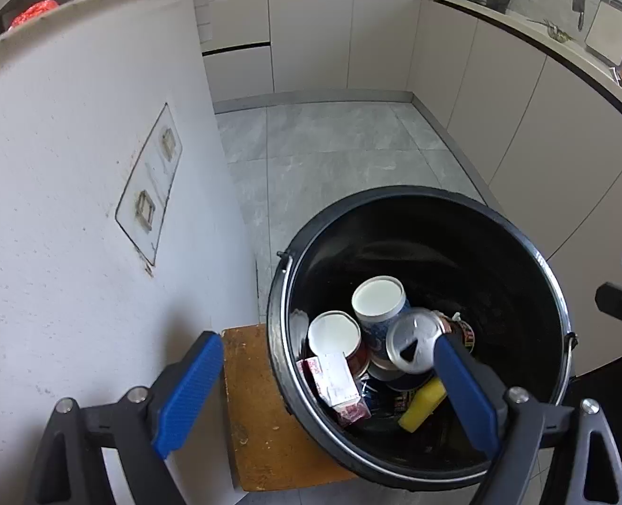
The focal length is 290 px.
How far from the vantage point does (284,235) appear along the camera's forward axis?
1073 mm

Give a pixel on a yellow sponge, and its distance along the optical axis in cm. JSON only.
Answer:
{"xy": [422, 406], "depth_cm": 25.1}

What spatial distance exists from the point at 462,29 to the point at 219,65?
1276 millimetres

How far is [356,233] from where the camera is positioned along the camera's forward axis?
0.868 ft

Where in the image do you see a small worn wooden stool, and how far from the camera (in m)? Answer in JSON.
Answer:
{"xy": [263, 411], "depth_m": 0.356}

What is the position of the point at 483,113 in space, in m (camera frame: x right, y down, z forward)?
(0.739, -0.608, 0.988)

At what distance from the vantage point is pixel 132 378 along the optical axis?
0.580 feet

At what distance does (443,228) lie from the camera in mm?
263

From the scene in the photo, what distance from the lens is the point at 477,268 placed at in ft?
0.867

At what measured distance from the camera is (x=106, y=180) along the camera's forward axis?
0.176 meters

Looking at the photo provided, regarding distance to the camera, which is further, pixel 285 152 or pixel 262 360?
pixel 285 152

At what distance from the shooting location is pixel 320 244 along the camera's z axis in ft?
0.756

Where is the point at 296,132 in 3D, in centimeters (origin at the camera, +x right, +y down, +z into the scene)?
(-8.1, -63.5, 144.3)

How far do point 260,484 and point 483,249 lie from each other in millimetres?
401

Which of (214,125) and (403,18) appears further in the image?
(403,18)

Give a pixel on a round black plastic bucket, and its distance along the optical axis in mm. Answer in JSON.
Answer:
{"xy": [421, 217], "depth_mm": 260}

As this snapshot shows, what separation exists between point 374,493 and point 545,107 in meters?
1.315

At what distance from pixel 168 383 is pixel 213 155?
53.1 cm

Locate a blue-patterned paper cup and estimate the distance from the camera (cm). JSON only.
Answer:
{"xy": [380, 307], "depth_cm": 27.0}

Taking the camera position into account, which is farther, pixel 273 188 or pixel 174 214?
pixel 273 188

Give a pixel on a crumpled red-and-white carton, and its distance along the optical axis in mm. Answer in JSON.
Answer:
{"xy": [335, 384], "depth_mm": 225}

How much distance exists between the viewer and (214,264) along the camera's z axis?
472mm

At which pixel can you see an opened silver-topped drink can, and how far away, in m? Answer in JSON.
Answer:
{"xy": [411, 342], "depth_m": 0.238}
